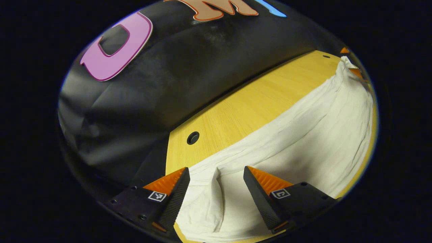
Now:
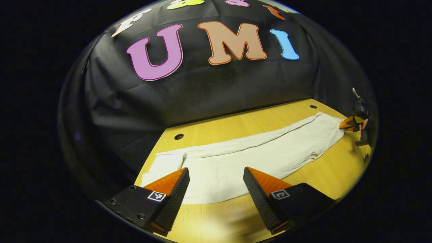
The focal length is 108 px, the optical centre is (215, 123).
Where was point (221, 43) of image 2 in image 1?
[202, 2]
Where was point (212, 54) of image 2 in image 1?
[195, 12]
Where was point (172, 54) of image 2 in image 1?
[136, 30]
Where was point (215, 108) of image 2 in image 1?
[227, 79]
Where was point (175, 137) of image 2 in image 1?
[188, 141]
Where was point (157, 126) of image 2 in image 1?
[157, 134]
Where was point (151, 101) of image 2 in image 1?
[130, 103]
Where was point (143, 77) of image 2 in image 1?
[104, 76]
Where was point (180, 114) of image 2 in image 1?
[179, 106]
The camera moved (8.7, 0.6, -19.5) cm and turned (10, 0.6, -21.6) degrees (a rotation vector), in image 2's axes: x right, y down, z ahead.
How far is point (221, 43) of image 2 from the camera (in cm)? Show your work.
In image 1: (202, 2)
Lens distortion: too large to triangulate
Estimated depth ≈ 36.8 cm
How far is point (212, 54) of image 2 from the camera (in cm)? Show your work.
In image 1: (195, 12)
Lens distortion: too large to triangulate
Estimated depth ≈ 39.5 cm
